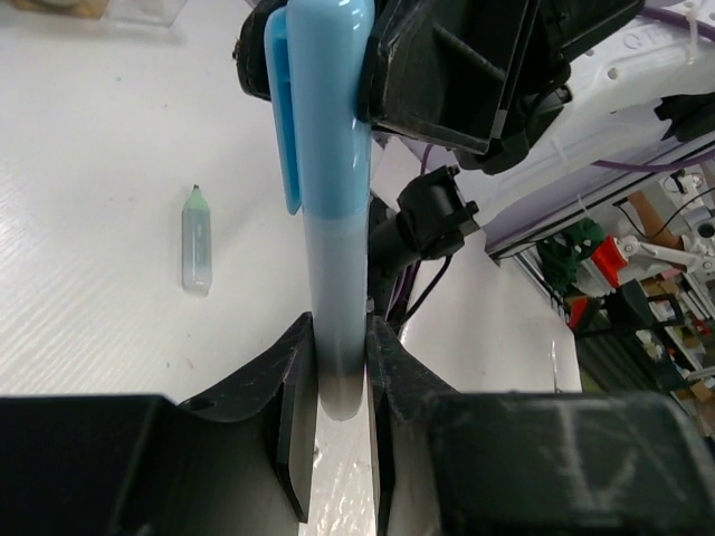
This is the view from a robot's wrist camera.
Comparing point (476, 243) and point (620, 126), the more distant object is point (476, 243).
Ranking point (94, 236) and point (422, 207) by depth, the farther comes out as point (422, 207).
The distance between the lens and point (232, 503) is 4.6 centimetres.
